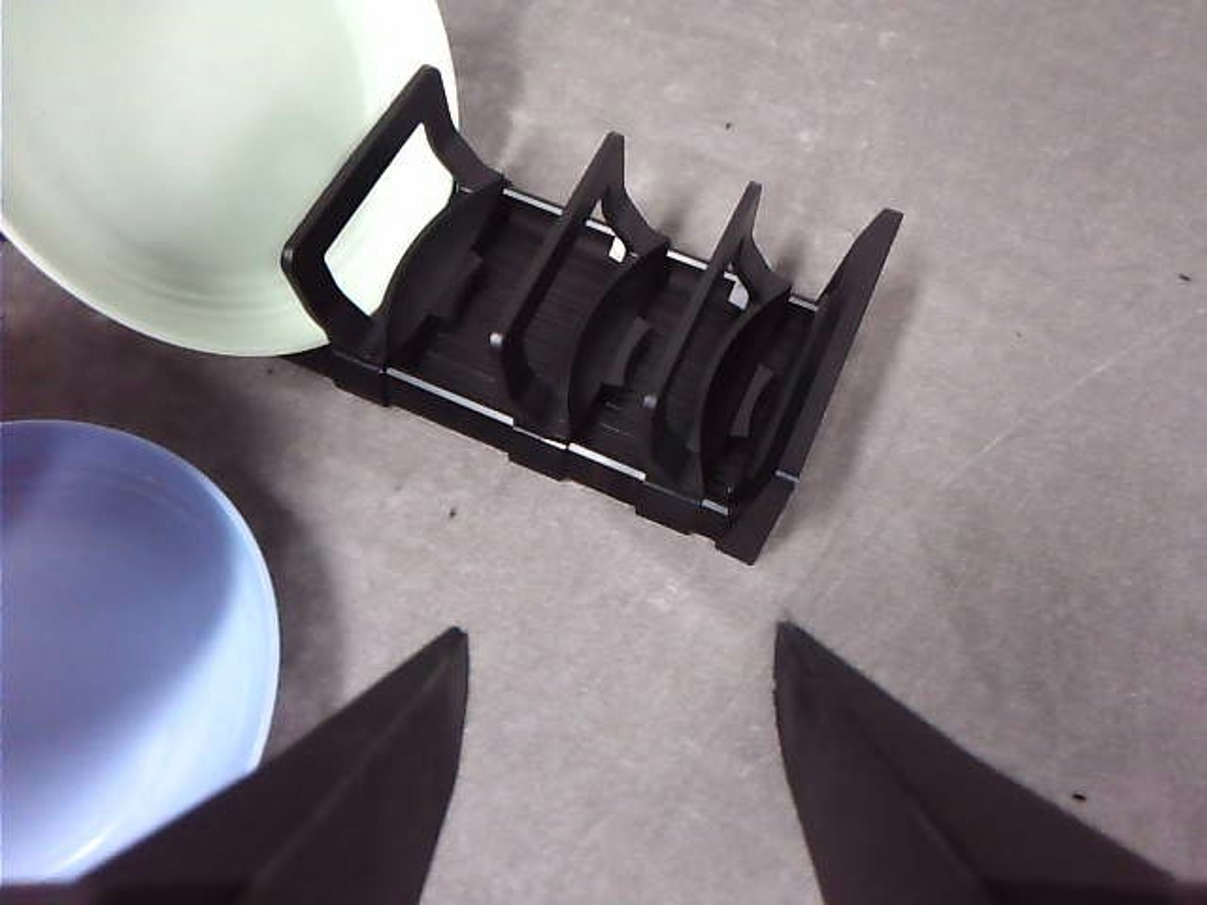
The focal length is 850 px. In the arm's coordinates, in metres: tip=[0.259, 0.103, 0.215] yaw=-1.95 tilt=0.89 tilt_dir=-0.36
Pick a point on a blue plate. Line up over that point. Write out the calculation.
Blue plate: pixel (140, 641)
Going straight down, the gripper lands at: (629, 817)
Error right in the picture ≈ -0.175 m
Error up in the picture ≈ 0.055 m
Picture right, in the arm's axes = (cos(yaw), sin(yaw)) = (cos(-1.95), sin(-1.95)) = (-0.370, -0.929)
Picture up, in the arm's axes = (-sin(yaw), cos(yaw)) = (0.929, -0.370)
Move = error right × picture right + error up × picture up = -0.175 × (-0.370, -0.929) + 0.055 × (0.929, -0.370) = (0.116, 0.142) m
Target = tip + move = (0.259, 0.103) + (0.116, 0.142) = (0.375, 0.245) m
Distance to move = √(0.116² + 0.142²) = 0.183 m
Lined up before moving (within 0.02 m)? 0.183 ≥ 0.02, so no
